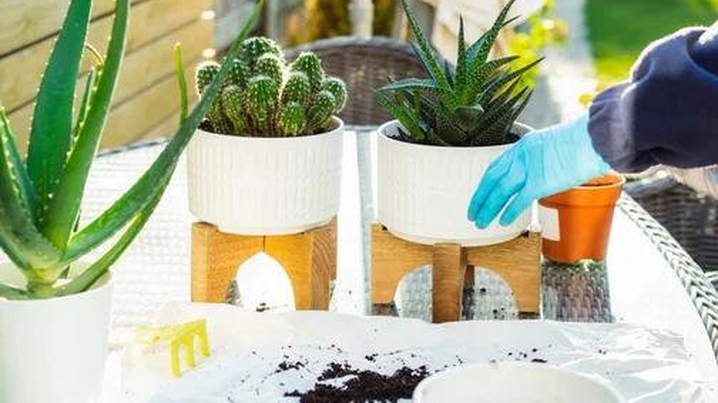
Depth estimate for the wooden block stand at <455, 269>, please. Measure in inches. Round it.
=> 66 in
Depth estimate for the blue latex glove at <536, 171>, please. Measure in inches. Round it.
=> 64 in
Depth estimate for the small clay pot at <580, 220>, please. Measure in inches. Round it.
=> 73 in
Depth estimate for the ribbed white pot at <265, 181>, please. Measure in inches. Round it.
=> 65 in
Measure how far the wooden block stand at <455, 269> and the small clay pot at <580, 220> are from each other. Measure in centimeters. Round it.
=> 22 cm
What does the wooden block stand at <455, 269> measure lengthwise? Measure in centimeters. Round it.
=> 16 cm
